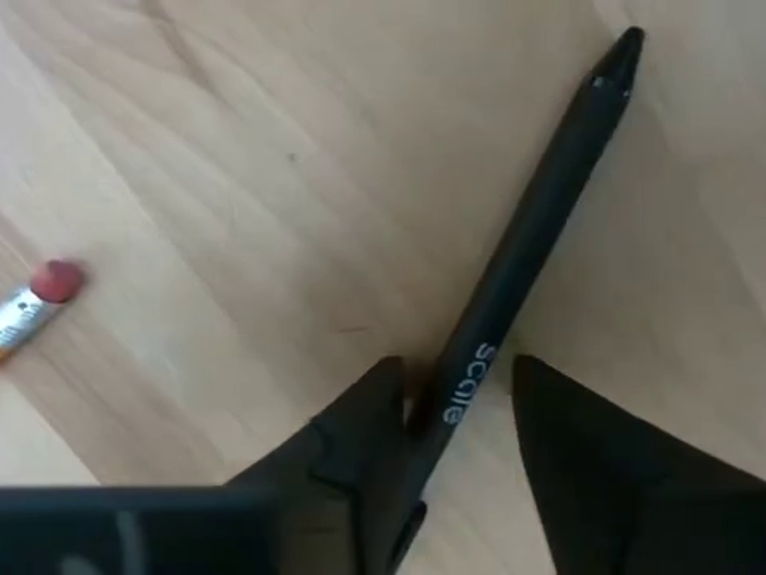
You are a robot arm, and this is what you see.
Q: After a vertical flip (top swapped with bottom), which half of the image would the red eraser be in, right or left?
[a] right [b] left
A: b
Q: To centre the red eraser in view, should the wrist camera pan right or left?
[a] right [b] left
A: b
